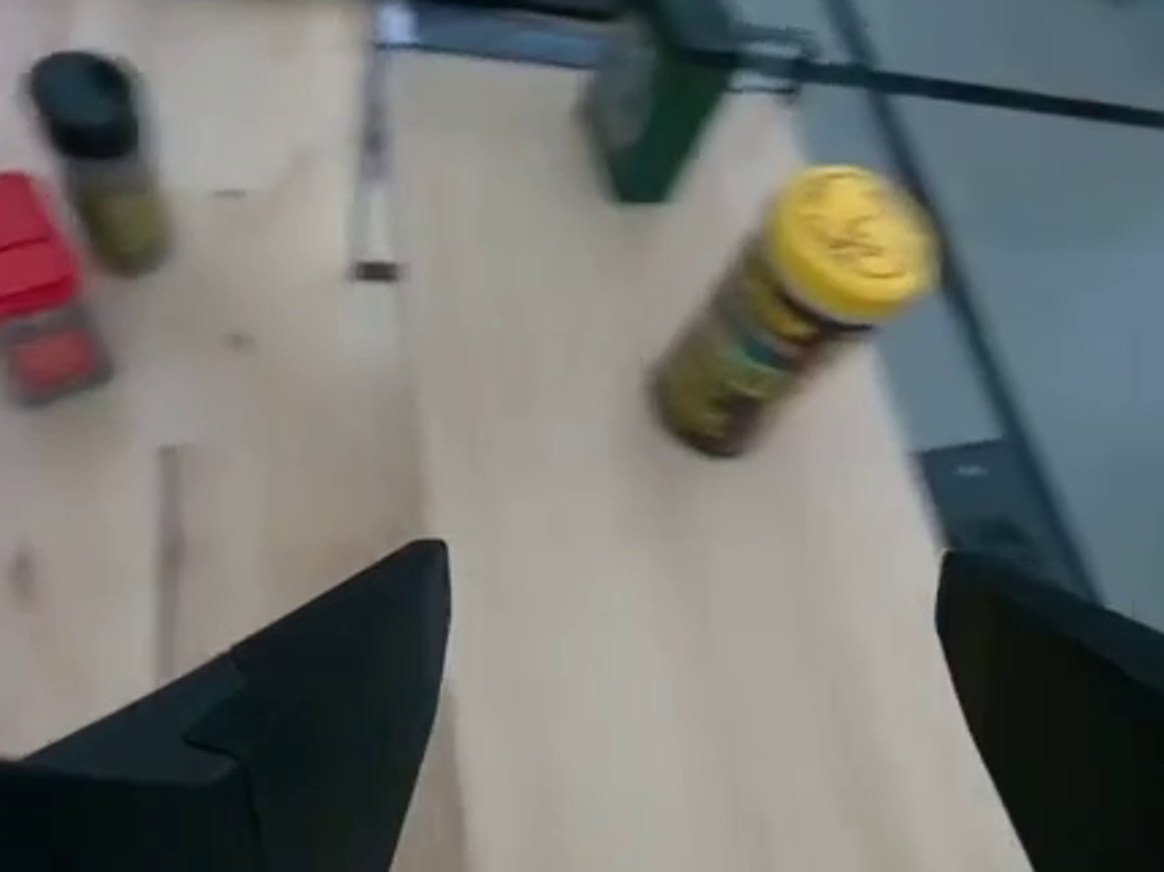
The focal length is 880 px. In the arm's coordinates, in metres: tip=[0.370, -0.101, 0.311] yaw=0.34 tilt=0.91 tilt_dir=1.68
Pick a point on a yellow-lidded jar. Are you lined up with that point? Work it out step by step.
Yellow-lidded jar: at (838, 257)
Where the gripper would land if lowered vertically: (484, 784)
Offset right in the picture ≈ 0.071 m
Offset up in the picture ≈ 0.123 m
Picture right, in the arm's axes = (cos(yaw), sin(yaw)) = (cos(0.34), sin(0.34)) = (0.943, 0.333)
Picture up, in the arm's axes = (-sin(yaw), cos(yaw)) = (-0.333, 0.943)
Move = offset right · picture right + offset up · picture up = 0.071 · (0.943, 0.333) + 0.123 · (-0.333, 0.943) = (0.026, 0.140) m
New position = tip + move = (0.370, -0.101) + (0.026, 0.140) = (0.396, 0.039) m
Distance to move = √(0.026² + 0.140²) = 0.142 m
Lined up (within 0.02 m)? 0.142 ≥ 0.02, so no
